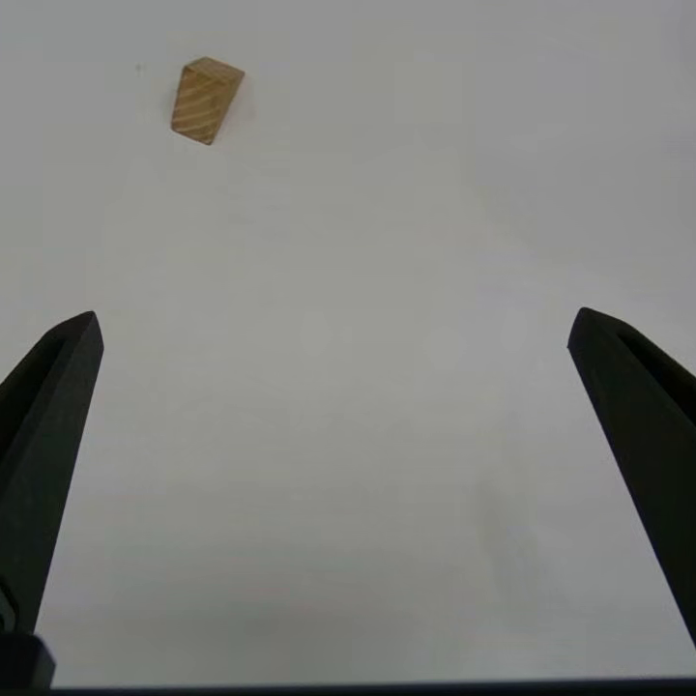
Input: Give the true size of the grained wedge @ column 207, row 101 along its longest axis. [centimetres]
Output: roughly 4.3 centimetres
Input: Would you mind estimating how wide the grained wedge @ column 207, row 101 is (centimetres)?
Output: roughly 2.9 centimetres
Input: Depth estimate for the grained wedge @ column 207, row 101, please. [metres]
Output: roughly 0.325 metres
